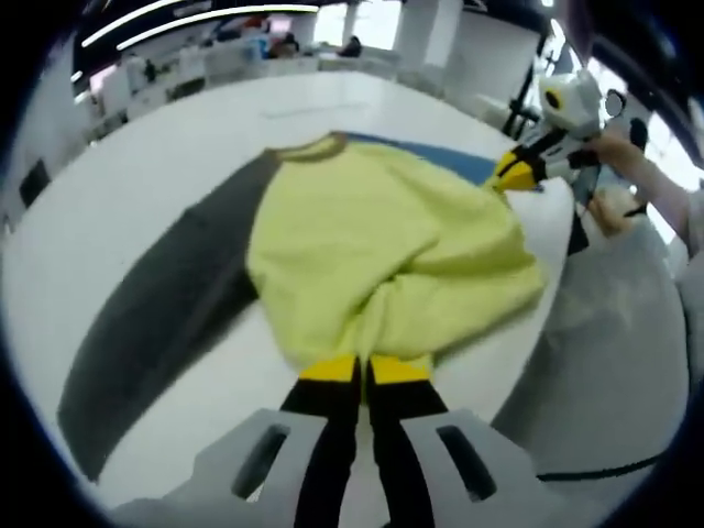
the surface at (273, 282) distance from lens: 7 inches
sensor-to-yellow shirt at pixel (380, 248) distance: 8 inches
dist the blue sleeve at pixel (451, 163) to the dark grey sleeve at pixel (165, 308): 17 inches
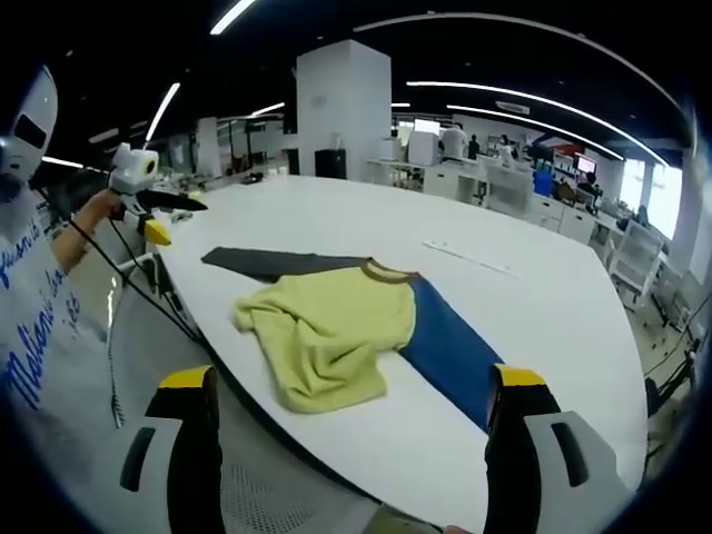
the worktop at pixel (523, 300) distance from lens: 17 inches
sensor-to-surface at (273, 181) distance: 60 inches
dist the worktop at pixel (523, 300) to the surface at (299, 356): 19 inches
